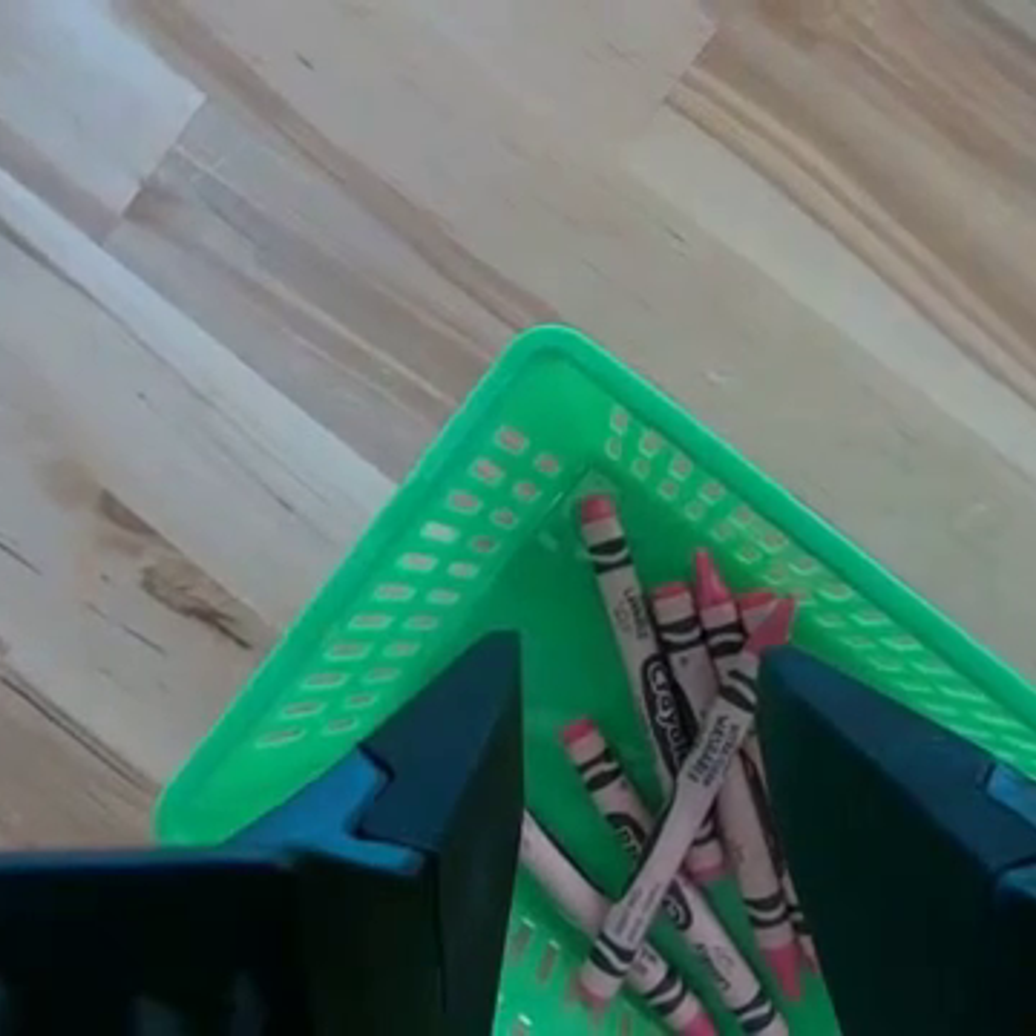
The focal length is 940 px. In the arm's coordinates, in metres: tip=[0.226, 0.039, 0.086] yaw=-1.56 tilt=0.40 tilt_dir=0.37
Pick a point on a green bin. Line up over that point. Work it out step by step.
Green bin: at (505, 548)
Where the gripper would land: (689, 613)
Offset right in the image ≈ -0.041 m
Offset up in the image ≈ 0.013 m
Image right, in the arm's axes = (cos(yaw), sin(yaw)) = (cos(-1.56), sin(-1.56)) = (0.011, -1.000)
Image up, in the arm's axes = (-sin(yaw), cos(yaw)) = (1.000, 0.011)
Move = offset right × image right + offset up × image up = -0.041 × (0.011, -1.000) + 0.013 × (1.000, 0.011) = (0.013, 0.041) m
Goal = tip + move = (0.226, 0.039) + (0.013, 0.041) = (0.239, 0.080) m
Length of the move = √(0.013² + 0.041²) = 0.043 m
Lined up before the move (within 0.02 m)? 0.043 ≥ 0.02, so no
